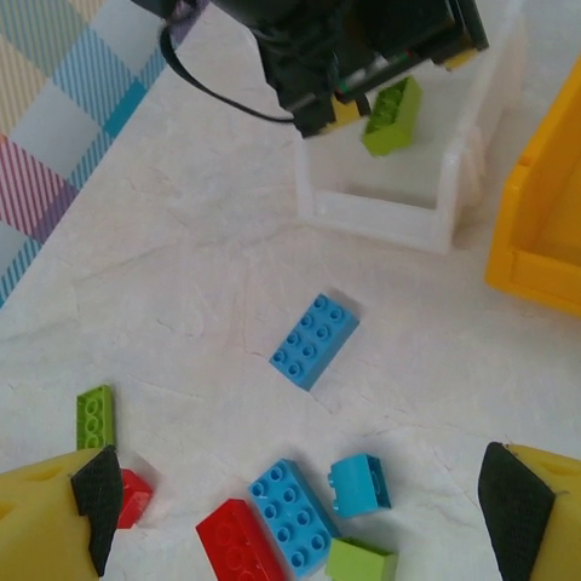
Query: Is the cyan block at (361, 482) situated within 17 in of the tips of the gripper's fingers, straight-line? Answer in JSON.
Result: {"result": true}
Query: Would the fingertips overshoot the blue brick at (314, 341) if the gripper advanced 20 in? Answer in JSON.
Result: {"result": true}
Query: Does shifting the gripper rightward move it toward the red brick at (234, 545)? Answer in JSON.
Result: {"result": false}
